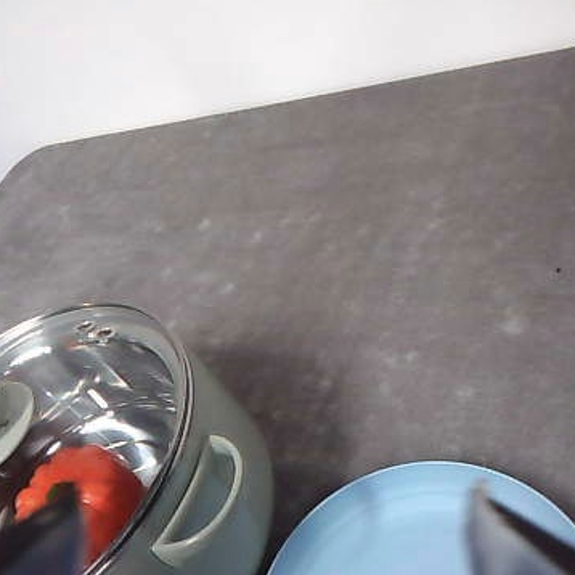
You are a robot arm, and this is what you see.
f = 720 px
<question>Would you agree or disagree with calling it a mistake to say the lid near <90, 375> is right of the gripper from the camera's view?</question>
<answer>Agree</answer>
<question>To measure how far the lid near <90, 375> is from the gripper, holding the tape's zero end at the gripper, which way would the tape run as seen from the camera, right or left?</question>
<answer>Left</answer>
